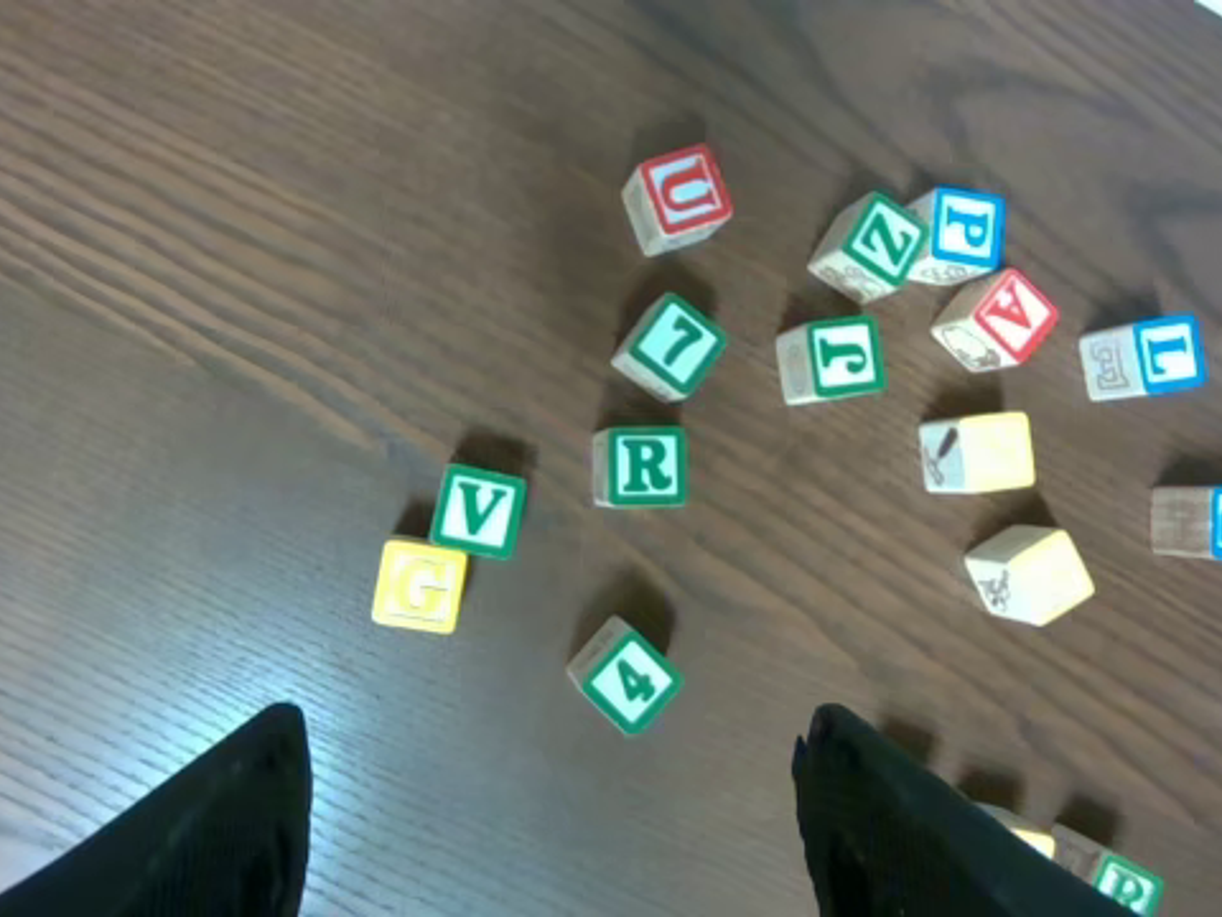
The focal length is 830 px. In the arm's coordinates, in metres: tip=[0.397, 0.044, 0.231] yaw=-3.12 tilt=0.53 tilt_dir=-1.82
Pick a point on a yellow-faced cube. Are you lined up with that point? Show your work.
Yellow-faced cube: at (416, 599)
Where the gripper would land: (454, 579)
Offset right in the image ≈ -0.013 m
Offset up in the image ≈ -0.008 m
Image right, in the arm's axes = (cos(yaw), sin(yaw)) = (cos(-3.12), sin(-3.12)) = (-1.000, -0.022)
Image up, in the arm's axes = (-sin(yaw), cos(yaw)) = (0.022, -1.000)
Move = offset right × image right + offset up × image up = -0.013 × (-1.000, -0.022) + (-0.008) × (0.022, -1.000) = (0.013, 0.008) m
Target = tip + move = (0.397, 0.044) + (0.013, 0.008) = (0.410, 0.052) m
Distance to move = √(0.013² + 0.008²) = 0.015 m
Lined up (within 0.02 m)? 0.015 < 0.02, so yes
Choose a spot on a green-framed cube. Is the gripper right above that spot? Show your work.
Green-framed cube: at (670, 352)
Where the gripper would land: (454, 579)
Offset right in the image ≈ 0.080 m
Offset up in the image ≈ 0.085 m
Image right, in the arm's axes = (cos(yaw), sin(yaw)) = (cos(-3.12), sin(-3.12)) = (-1.000, -0.022)
Image up, in the arm's axes = (-sin(yaw), cos(yaw)) = (0.022, -1.000)
Move = offset right × image right + offset up × image up = 0.080 × (-1.000, -0.022) + 0.085 × (0.022, -1.000) = (-0.078, -0.087) m
Target = tip + move = (0.397, 0.044) + (-0.078, -0.087) = (0.319, -0.043) m
Distance to move = √((-0.078)² + (-0.087)²) = 0.117 m
Lined up (within 0.02 m)? 0.117 ≥ 0.02, so no
